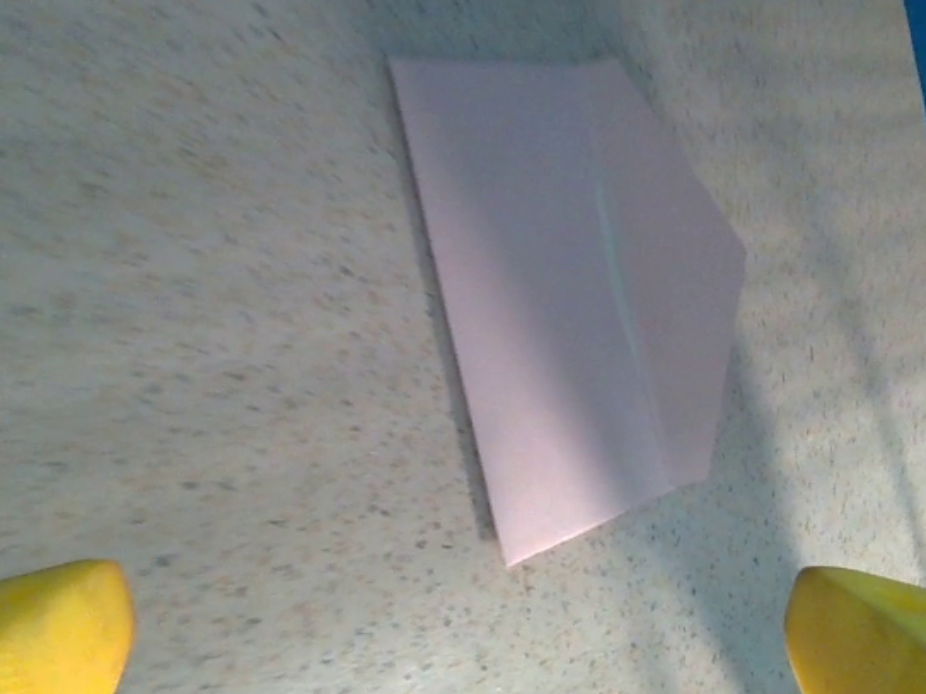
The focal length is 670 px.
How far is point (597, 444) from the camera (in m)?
0.32
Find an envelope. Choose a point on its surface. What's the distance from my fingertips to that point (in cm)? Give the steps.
Where the fingertips would meet: at (455, 601), depth: about 9.3 cm
Envelope: at (567, 307), depth: about 31.5 cm
Ahead = object depth - fingertip depth = 31.5 - 9.3 = 22.2 cm
Right of the fingertips: about 5.6 cm
Down from the fingertips: about -5.8 cm
Total distance = sqrt(ahead^2 + right^2 + down^2) = sqrt(22.2^2 + 5.6^2 + (-5.8)^2) = 23.6 cm
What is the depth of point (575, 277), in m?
0.32
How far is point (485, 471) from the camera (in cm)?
28.3
